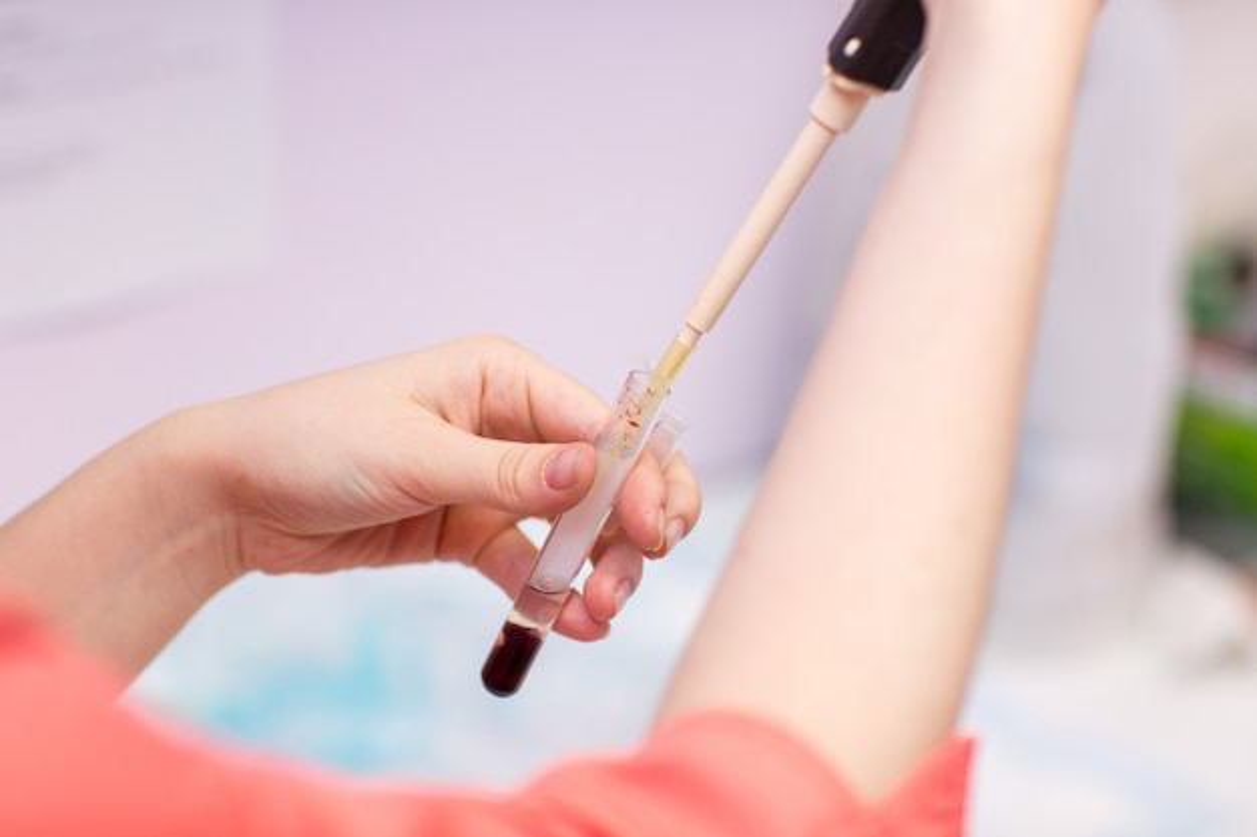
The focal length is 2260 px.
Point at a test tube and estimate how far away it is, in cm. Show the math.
Position in the image: (581, 530)
Edge pixels: (492, 691), (657, 390)
Apparent span = sqrt((657 - 492)^2 + (691 - 390)^2) = 343 px
Physical span: about 9.3 cm
Depth = focal length * physical span / apparent span = 2260 * 9.3 / 343 = 61.3 cm
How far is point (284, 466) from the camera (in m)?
0.612
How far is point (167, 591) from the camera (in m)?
0.640
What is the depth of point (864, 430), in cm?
60.6
